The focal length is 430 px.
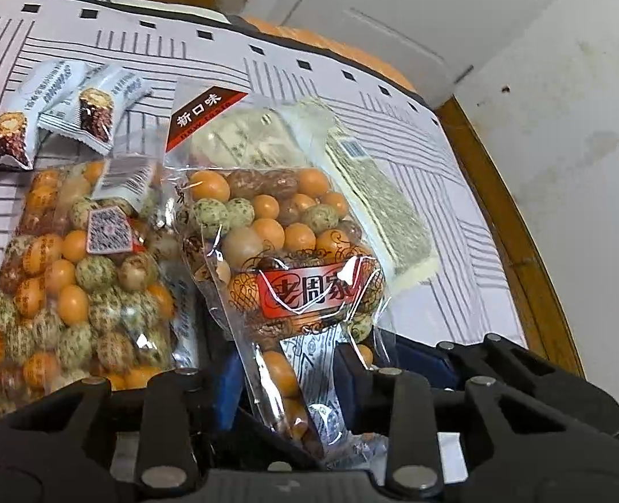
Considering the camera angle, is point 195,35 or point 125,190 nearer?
point 125,190

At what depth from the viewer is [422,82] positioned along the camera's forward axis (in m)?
1.624

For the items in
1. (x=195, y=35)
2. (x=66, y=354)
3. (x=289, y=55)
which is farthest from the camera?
(x=289, y=55)

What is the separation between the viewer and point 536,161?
1.433 metres

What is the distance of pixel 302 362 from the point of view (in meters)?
0.156

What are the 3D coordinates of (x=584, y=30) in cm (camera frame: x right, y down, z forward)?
(104.1, -82.2, 119.2)

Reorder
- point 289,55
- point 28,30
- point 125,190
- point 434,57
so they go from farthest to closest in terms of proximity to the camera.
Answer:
point 434,57 → point 289,55 → point 28,30 → point 125,190

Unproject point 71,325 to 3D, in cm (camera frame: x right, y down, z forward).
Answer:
(-9.6, 3.0, 15.3)

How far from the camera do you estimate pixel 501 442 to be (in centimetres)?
6.6

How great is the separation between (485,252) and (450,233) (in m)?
0.062

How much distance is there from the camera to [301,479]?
60 mm

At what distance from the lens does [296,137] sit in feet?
0.895

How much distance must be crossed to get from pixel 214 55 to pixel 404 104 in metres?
0.254

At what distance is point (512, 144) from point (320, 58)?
4.429ft

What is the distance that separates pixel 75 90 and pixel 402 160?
0.311 metres

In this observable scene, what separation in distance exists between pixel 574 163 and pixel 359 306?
1.513 meters

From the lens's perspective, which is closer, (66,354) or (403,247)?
(66,354)

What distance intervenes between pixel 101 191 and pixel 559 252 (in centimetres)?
155.4

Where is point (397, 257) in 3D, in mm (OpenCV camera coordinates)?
(58, 4, 279)

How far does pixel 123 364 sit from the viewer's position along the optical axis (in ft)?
0.496

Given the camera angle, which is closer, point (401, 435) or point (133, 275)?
point (401, 435)

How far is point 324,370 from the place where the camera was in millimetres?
149

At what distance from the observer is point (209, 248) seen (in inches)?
6.01
